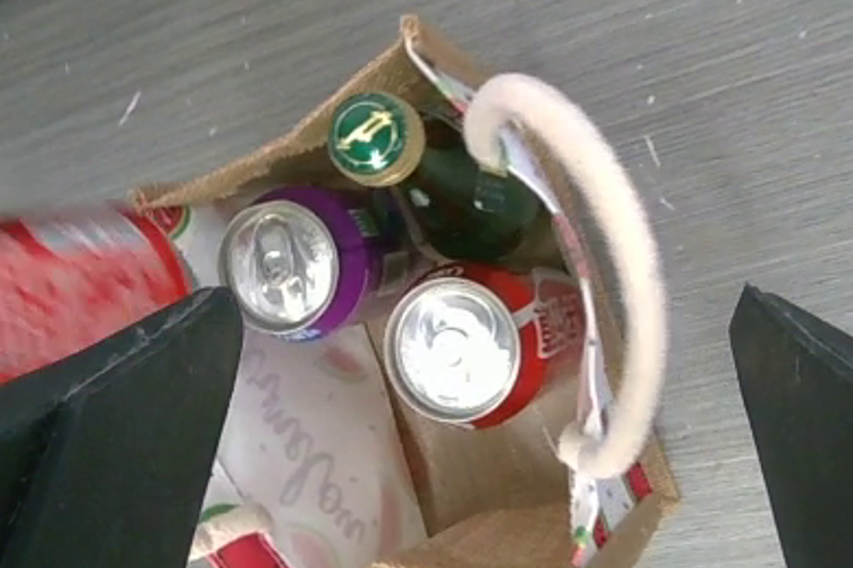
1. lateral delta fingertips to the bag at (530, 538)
right: 0.6 in
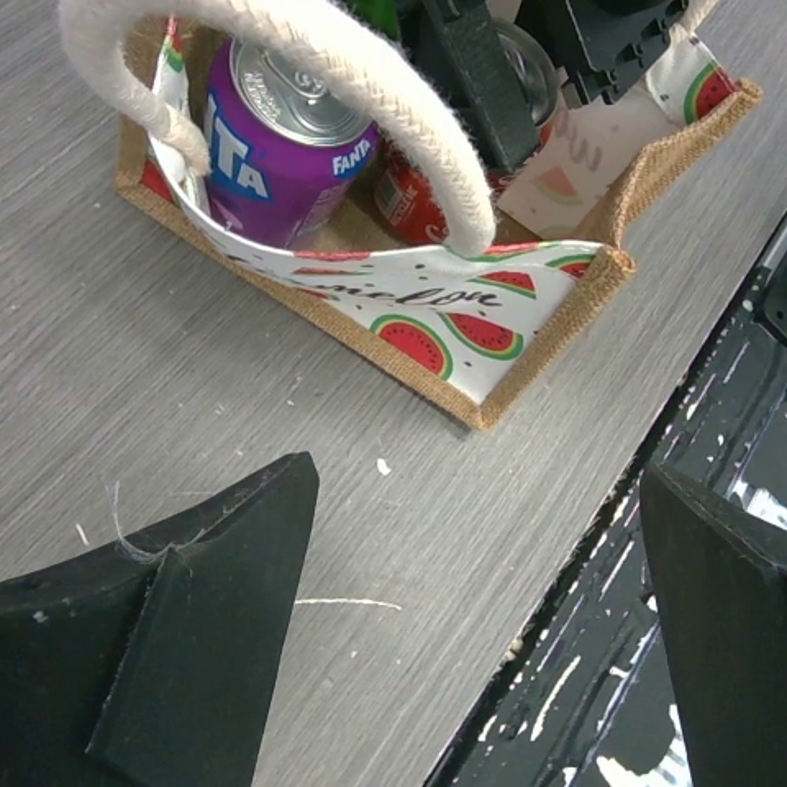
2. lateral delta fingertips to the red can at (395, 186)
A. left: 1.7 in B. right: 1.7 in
A.
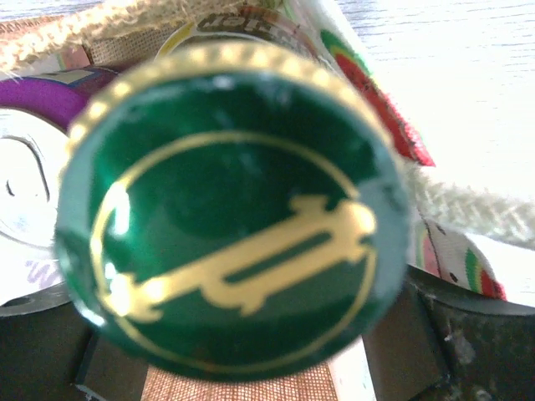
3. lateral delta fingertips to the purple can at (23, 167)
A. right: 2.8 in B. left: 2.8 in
B.
